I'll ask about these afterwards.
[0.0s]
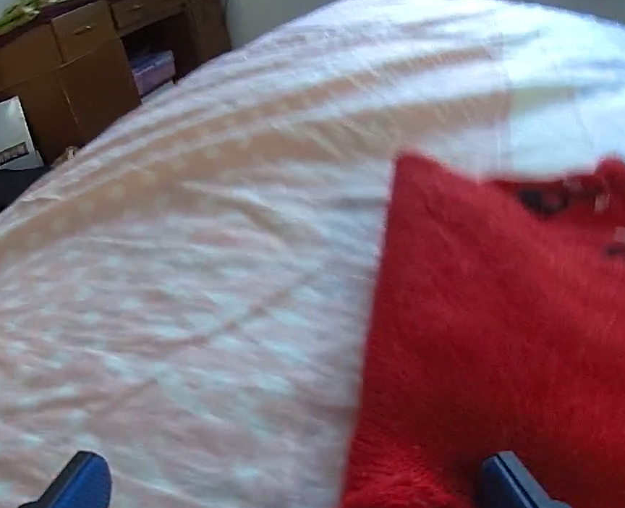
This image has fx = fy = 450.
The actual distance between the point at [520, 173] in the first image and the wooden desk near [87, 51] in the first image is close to 154.4 cm.
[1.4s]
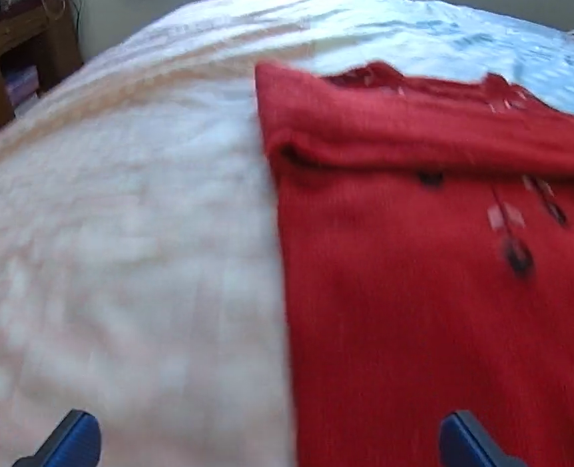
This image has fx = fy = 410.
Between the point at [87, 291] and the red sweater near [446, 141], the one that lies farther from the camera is the red sweater near [446, 141].
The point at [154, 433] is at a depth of 13.5 cm.
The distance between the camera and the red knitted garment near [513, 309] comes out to 17.1 cm.
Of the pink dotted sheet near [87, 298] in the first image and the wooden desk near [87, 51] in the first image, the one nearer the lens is the pink dotted sheet.
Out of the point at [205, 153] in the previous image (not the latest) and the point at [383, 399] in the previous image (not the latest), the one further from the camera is the point at [205, 153] in the previous image (not the latest).
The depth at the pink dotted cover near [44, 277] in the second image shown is 19.4 cm.
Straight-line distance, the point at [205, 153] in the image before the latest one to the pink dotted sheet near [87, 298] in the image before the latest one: 11.0 cm.
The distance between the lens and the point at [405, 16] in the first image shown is 71.3 cm.
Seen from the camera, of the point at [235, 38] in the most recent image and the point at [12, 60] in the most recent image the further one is the point at [12, 60] in the most recent image.
